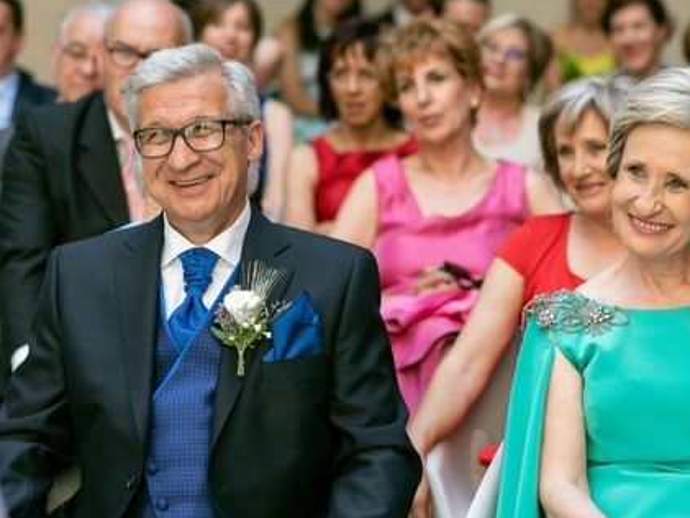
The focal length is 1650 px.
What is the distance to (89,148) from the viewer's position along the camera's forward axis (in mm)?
5131

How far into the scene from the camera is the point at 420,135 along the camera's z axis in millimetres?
5357

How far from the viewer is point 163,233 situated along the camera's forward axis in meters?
3.72

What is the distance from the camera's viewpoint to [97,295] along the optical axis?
11.8 feet

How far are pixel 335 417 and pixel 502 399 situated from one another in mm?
836

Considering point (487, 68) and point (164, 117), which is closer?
point (164, 117)

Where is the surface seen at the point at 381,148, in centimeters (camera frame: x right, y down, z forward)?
(14, -42, 629)

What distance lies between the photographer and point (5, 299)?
4.89 m

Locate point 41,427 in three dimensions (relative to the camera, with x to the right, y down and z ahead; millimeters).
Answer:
(-647, 359, 3528)

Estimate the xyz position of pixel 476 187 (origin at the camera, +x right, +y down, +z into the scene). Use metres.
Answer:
(0.42, -0.23, 5.30)

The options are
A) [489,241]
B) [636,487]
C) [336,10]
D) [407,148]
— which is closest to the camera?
[636,487]

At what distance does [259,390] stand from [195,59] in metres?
0.78

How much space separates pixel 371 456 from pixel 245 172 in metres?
0.73

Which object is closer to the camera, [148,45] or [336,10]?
[148,45]

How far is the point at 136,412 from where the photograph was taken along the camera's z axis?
3437 mm

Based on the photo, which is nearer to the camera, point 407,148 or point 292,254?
point 292,254

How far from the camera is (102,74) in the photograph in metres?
5.98

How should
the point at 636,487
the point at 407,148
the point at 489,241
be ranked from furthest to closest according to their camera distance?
the point at 407,148, the point at 489,241, the point at 636,487

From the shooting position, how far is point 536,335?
136 inches

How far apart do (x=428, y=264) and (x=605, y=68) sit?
4578 mm

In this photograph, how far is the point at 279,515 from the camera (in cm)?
346

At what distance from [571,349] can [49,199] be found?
87.0 inches

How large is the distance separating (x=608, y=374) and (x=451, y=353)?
87 cm
